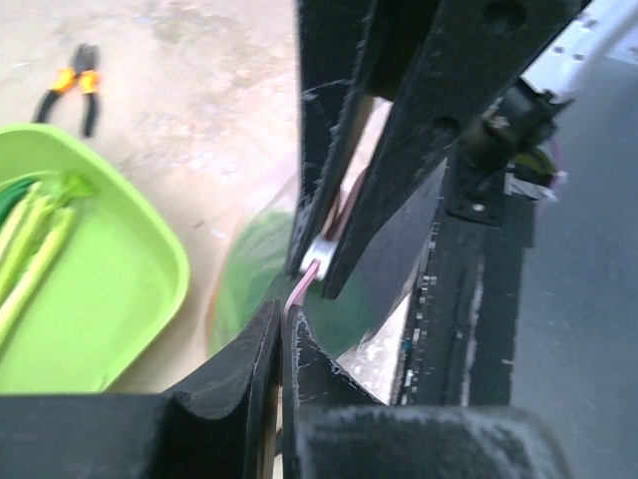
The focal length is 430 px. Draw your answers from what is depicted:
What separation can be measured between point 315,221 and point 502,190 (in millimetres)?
474

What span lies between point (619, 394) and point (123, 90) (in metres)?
0.692

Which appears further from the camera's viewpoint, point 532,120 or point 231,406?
point 532,120

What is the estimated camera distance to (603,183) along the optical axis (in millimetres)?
583

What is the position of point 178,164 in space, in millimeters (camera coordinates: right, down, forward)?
(-172, -92, 522)

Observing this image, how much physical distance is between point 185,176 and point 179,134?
6.2 cm

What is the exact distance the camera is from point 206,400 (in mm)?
70

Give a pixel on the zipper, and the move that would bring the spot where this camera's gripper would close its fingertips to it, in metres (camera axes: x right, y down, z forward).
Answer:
(301, 289), offset (0.006, -0.008, 0.002)

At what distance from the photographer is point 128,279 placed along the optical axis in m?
0.455

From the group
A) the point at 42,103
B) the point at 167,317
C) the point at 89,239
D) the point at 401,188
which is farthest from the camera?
the point at 42,103

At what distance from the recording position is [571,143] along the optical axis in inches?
23.77

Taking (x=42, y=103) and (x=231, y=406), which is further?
(x=42, y=103)

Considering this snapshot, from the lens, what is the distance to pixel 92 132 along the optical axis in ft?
1.711

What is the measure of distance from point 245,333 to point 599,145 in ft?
2.174

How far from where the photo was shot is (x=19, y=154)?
0.445 metres

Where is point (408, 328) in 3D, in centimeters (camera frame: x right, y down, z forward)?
(9.8, 9.9, 48.0)

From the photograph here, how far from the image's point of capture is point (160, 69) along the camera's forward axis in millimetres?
573

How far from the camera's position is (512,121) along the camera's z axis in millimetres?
459
